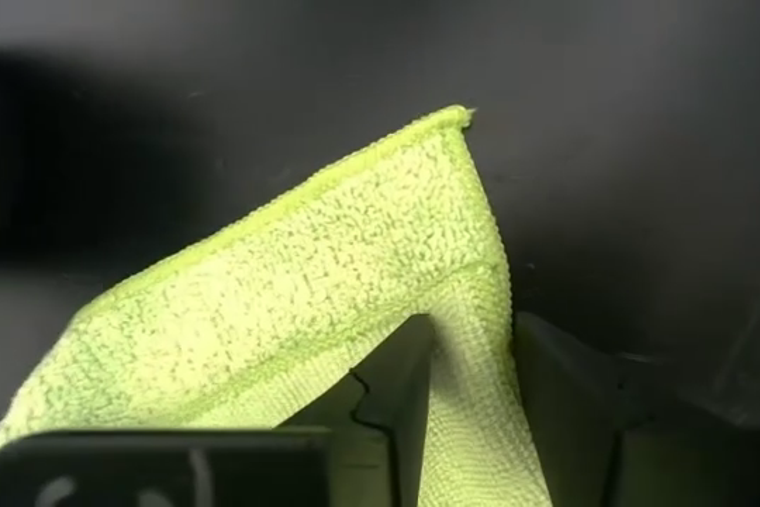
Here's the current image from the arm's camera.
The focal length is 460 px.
What is the full left/right, up/down, forward/back move of the jaws toward the lime green towel @ column 465, row 303?
Left 0.003 m, up 0.009 m and forward 0.000 m
